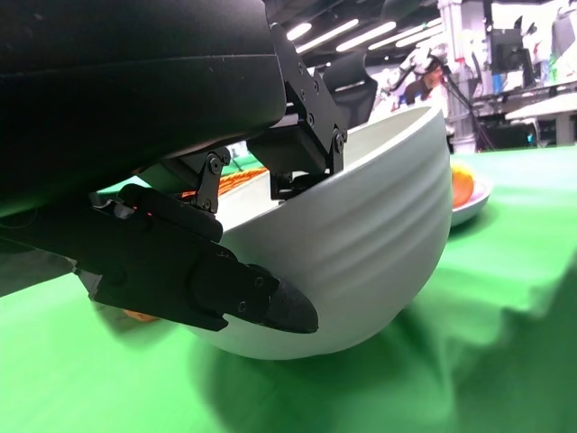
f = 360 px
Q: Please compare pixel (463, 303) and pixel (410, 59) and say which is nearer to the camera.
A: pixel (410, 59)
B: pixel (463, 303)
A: B
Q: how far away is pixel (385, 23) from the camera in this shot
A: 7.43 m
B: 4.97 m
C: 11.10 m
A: B
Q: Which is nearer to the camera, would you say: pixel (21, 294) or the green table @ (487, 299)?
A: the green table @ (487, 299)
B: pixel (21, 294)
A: A
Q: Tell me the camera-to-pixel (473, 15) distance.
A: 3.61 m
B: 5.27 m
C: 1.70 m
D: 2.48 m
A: A
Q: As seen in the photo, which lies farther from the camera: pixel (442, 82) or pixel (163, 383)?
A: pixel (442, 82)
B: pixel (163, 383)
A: A
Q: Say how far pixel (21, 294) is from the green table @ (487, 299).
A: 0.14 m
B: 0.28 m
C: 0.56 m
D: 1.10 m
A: C
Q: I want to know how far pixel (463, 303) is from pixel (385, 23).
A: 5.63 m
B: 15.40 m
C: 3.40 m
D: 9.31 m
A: A
